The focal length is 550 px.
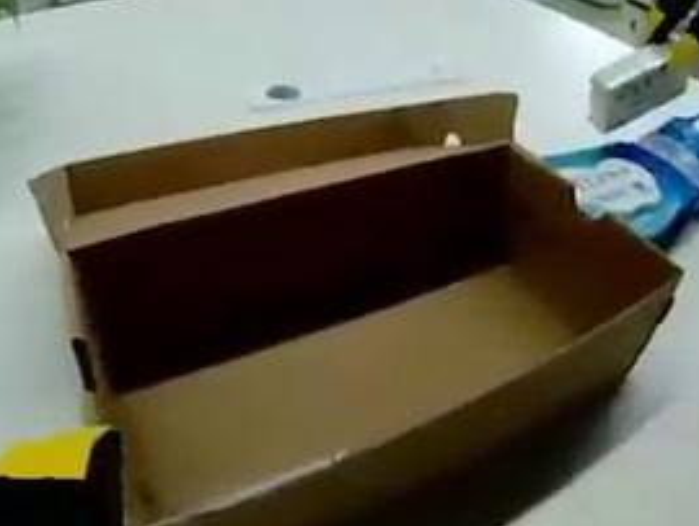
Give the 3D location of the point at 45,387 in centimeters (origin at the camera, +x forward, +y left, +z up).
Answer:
(29.1, 18.6, -7.9)

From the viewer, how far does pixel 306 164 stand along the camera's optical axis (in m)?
0.457

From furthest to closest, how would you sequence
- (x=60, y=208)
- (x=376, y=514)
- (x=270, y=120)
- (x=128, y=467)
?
(x=270, y=120), (x=60, y=208), (x=128, y=467), (x=376, y=514)

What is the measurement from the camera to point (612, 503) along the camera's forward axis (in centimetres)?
24.9

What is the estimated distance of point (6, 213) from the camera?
0.409 meters

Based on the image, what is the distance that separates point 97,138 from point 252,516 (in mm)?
452

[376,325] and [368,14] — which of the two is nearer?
[376,325]

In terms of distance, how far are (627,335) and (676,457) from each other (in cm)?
9.2

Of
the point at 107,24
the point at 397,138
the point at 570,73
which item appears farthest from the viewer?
the point at 107,24

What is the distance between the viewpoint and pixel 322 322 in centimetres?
34.3

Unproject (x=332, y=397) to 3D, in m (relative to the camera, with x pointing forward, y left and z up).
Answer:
(0.302, 0.011, -0.076)

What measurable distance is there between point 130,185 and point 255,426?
21.7 centimetres

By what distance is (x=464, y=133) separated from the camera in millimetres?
405

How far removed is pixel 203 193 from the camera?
16.33 inches

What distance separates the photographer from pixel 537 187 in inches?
13.28

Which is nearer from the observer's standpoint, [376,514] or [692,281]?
[376,514]

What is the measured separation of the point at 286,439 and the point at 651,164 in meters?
0.404

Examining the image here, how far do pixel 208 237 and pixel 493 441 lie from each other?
0.176 metres

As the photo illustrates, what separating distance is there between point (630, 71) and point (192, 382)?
438 mm

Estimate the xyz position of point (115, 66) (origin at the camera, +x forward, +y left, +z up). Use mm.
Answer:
(655, 323, 251)

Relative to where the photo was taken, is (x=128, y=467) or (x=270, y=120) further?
(x=270, y=120)

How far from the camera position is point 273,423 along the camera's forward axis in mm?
287

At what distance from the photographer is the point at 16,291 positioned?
0.346 metres
